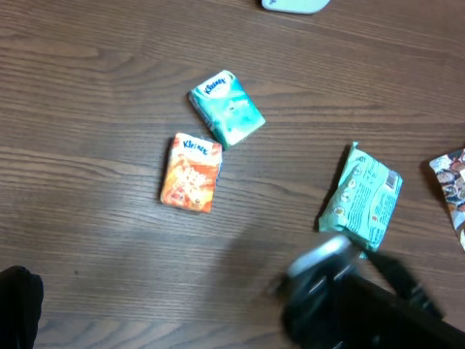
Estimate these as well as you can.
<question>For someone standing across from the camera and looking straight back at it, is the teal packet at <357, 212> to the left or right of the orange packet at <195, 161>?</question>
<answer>Left</answer>
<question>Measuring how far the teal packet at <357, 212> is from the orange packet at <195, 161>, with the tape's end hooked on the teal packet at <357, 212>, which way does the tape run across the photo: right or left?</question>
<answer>Left</answer>
